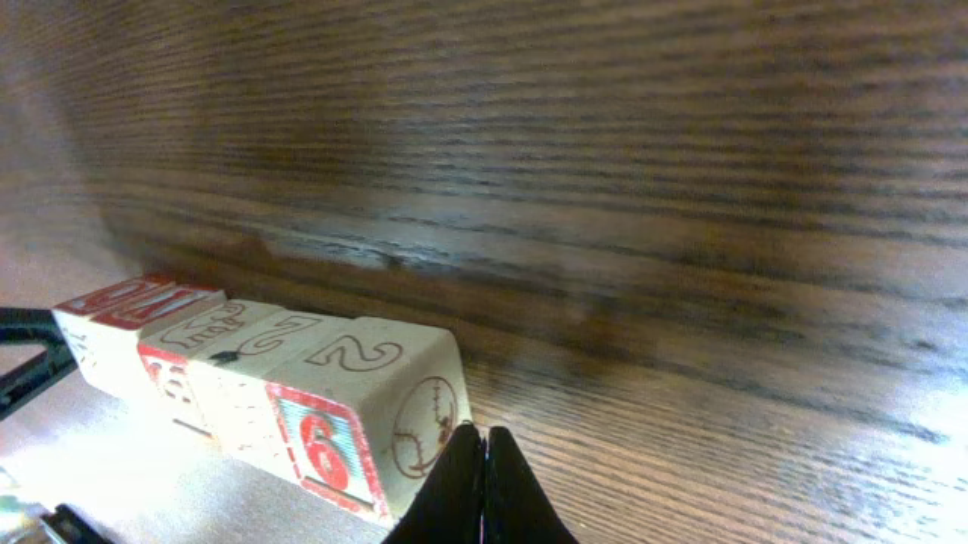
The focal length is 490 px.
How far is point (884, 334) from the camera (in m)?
0.07
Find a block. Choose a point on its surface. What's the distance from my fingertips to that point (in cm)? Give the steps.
Where the fingertips would meet: at (478, 450), depth ≈ 9.5 cm
Block: at (368, 393), depth ≈ 9.1 cm
Forward = object depth - fingertip depth = 9.1 - 9.5 = -0.4 cm
Right of the fingertips ≈ -2.0 cm
Down from the fingertips ≈ -1.2 cm
Distance = √(forward² + right² + down²) = √((-0.4)² + (-2.0)² + (-1.2)²) = 2.4 cm
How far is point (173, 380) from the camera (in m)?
0.12
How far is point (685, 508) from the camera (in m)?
0.09
